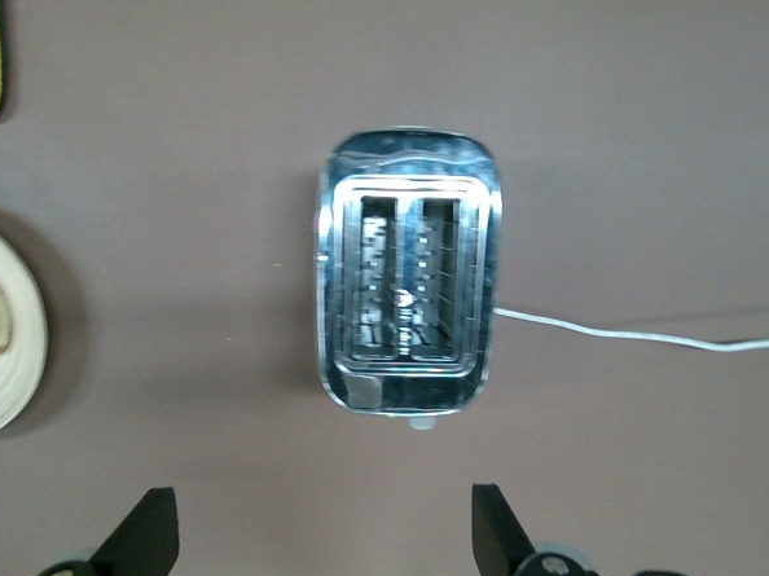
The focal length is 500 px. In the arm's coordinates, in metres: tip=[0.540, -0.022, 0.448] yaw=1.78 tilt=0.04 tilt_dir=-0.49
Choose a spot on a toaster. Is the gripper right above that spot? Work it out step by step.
Toaster: pixel (409, 304)
Going straight down, the gripper lands at: (349, 336)
Gap right in the image ≈ 0.052 m
Gap up in the image ≈ 0.027 m
Image right, in the arm's axes = (cos(yaw), sin(yaw)) = (cos(1.78), sin(1.78)) = (-0.208, 0.978)
Image up, in the arm's axes = (-sin(yaw), cos(yaw)) = (-0.978, -0.208)
Move = gap right * image right + gap up * image up = 0.052 * (-0.208, 0.978) + 0.027 * (-0.978, -0.208) = (-0.037, 0.045) m
Target = tip + move = (0.540, -0.022) + (-0.037, 0.045) = (0.503, 0.023) m
Length of the move = sqrt((-0.037)^2 + 0.045^2) = 0.058 m
Lined up (within 0.02 m)? 0.058 >= 0.02, so no
